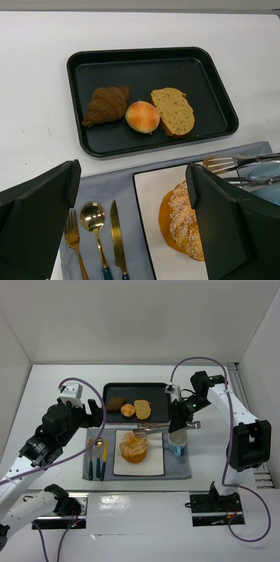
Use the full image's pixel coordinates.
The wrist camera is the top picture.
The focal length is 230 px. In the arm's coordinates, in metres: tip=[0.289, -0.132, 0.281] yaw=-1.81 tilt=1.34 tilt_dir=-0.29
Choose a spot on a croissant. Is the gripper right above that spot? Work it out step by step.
Croissant: pixel (107, 104)
Spot straight below the gripper: (102, 218)
Offset right in the image ≈ -0.011 m, ignoring height (the point only appears right of the landing spot because of the viewpoint)
Offset up in the image ≈ 0.196 m
Image right, in the arm's axes = (cos(yaw), sin(yaw)) = (cos(-1.81), sin(-1.81)) = (-0.237, -0.972)
Image up, in the arm's axes = (-sin(yaw), cos(yaw)) = (0.972, -0.237)
Move = offset right × image right + offset up × image up = -0.011 × (-0.237, -0.972) + 0.196 × (0.972, -0.237) = (0.193, -0.036) m
Target = tip + move = (0.289, -0.132) + (0.193, -0.036) = (0.482, -0.168) m
Length of the move = √(0.193² + (-0.036)²) = 0.196 m
Lined up (within 0.02 m)? 0.196 ≥ 0.02, so no
